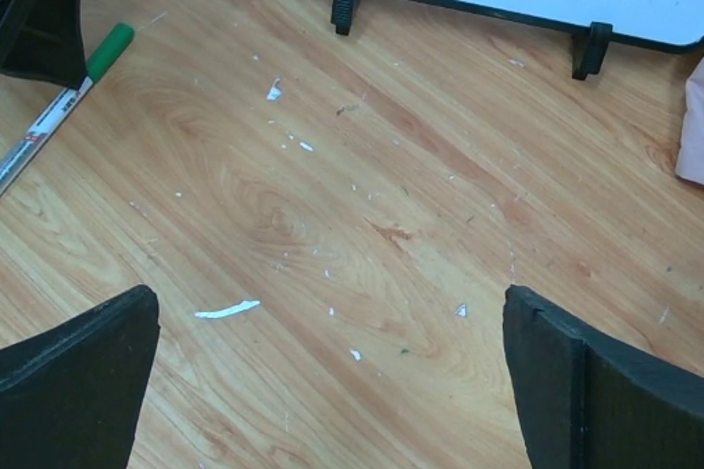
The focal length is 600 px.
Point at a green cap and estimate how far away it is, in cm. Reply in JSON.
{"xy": [120, 38], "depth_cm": 36.5}
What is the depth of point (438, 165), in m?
0.357
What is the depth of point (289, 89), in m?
0.367
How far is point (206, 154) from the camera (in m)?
0.346
